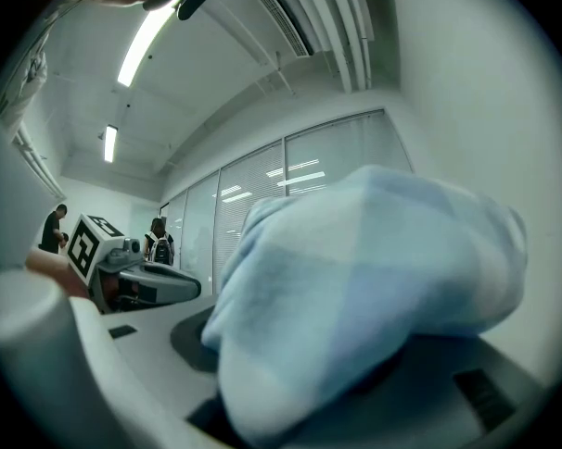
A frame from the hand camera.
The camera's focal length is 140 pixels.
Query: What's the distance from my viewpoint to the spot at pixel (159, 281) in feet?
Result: About 0.4 feet
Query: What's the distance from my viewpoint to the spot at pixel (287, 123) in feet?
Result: About 4.8 feet
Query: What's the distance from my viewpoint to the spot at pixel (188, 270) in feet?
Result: About 6.8 feet
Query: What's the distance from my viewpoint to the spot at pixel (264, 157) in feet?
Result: About 5.2 feet
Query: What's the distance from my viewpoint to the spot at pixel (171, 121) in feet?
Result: About 6.3 feet
